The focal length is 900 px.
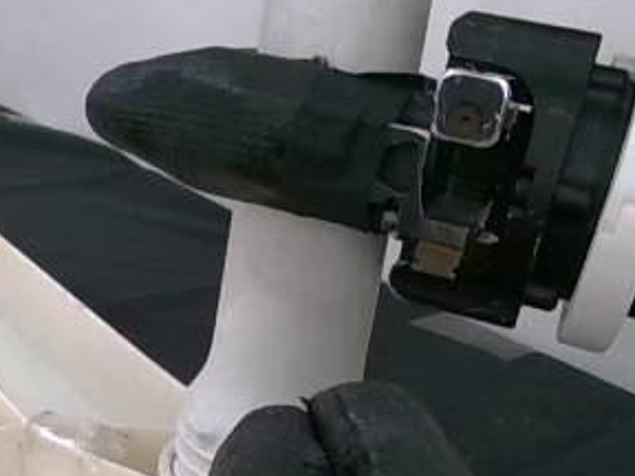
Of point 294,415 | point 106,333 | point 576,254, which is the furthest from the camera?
point 106,333

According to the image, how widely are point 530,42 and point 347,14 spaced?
0.04m

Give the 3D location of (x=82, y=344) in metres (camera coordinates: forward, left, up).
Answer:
(0.344, 0.092, -0.042)

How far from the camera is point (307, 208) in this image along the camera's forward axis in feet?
0.61

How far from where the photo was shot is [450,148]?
174 millimetres

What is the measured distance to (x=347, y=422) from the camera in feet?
0.27

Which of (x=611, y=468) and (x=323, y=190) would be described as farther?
(x=611, y=468)

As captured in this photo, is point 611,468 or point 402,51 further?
point 611,468

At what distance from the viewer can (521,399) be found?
0.44m

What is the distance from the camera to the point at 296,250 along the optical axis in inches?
8.06

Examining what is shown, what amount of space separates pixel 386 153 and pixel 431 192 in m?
0.01

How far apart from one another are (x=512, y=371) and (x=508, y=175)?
0.32m

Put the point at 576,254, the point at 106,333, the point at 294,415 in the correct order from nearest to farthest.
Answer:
1. the point at 294,415
2. the point at 576,254
3. the point at 106,333

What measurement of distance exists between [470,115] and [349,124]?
0.02m

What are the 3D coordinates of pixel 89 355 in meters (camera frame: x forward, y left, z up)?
(0.341, 0.089, -0.046)

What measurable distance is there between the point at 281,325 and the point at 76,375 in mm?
164

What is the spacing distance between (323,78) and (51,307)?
0.730ft

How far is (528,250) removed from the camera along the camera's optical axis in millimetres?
178

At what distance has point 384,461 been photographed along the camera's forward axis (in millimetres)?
75

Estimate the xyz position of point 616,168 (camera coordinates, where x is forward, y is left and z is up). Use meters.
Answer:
(0.171, -0.055, 0.012)

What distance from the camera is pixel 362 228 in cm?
18.8

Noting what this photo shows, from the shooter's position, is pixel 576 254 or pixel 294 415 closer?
pixel 294 415

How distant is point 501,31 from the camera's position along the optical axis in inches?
6.74
